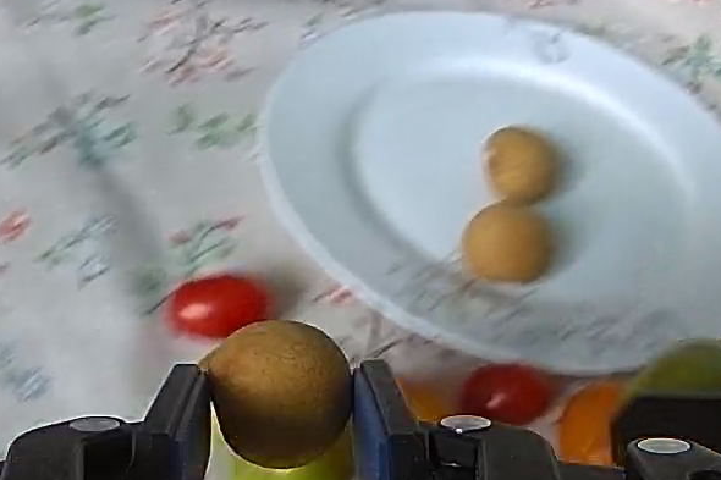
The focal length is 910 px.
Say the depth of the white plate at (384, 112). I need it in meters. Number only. 0.368
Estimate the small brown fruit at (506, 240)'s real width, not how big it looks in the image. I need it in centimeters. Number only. 3.0
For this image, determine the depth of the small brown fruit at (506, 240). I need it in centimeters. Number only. 28.7
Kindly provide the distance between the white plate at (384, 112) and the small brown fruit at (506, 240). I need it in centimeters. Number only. 9.8
